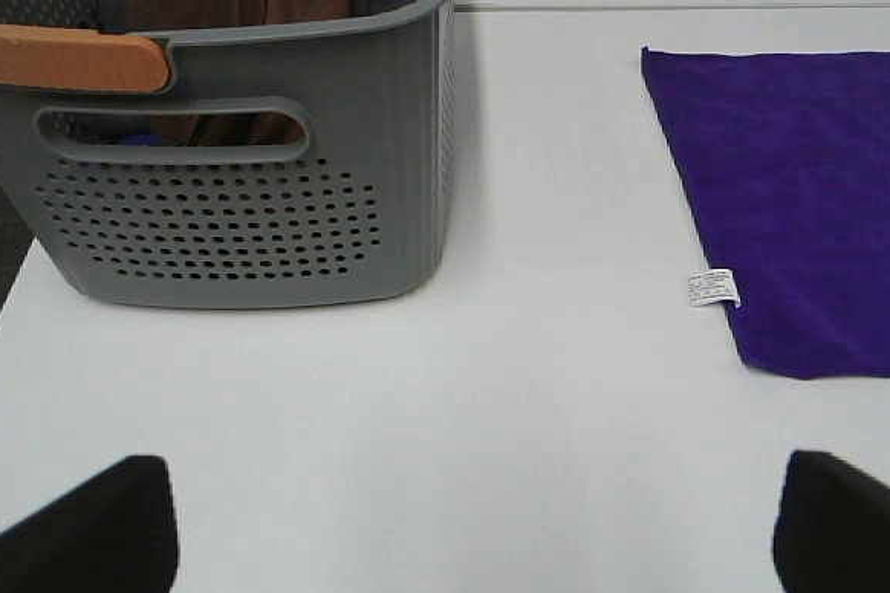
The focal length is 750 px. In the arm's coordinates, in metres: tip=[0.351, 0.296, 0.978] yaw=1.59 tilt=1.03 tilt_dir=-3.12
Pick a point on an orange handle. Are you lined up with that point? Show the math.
Orange handle: pixel (75, 55)
Spot straight below the gripper: below the image
Offset right in the image: about -0.156 m
Offset up in the image: about 0.212 m
Image right, in the arm's axes = (cos(yaw), sin(yaw)) = (cos(1.59), sin(1.59)) = (-0.019, 1.000)
Image up, in the arm's axes = (-sin(yaw), cos(yaw)) = (-1.000, -0.019)
Move = offset right * image right + offset up * image up = -0.156 * (-0.019, 1.000) + 0.212 * (-1.000, -0.019) = (-0.209, -0.160) m
New position = tip + move = (0.351, 0.296) + (-0.209, -0.160) = (0.142, 0.136) m
Length of the move = sqrt((-0.209)^2 + (-0.160)^2) = 0.263 m
Lined up (within 0.02 m)? 0.263 >= 0.02, so no
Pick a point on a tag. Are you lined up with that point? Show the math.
Tag: pixel (711, 289)
Spot straight below the gripper: below the image
Offset right in the image: about 0.151 m
Offset up in the image: about 0.249 m
Image right, in the arm's axes = (cos(yaw), sin(yaw)) = (cos(1.59), sin(1.59)) = (-0.019, 1.000)
Image up, in the arm's axes = (-sin(yaw), cos(yaw)) = (-1.000, -0.019)
Move = offset right * image right + offset up * image up = 0.151 * (-0.019, 1.000) + 0.249 * (-1.000, -0.019) = (-0.252, 0.146) m
New position = tip + move = (0.351, 0.296) + (-0.252, 0.146) = (0.099, 0.442) m
Length of the move = sqrt((-0.252)^2 + 0.146^2) = 0.291 m
Lined up (within 0.02 m)? 0.291 >= 0.02, so no
